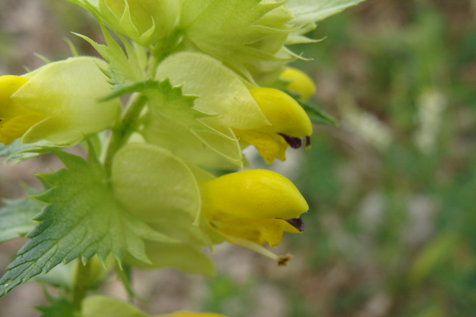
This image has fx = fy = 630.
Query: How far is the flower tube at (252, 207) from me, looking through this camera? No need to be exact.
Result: 2 inches
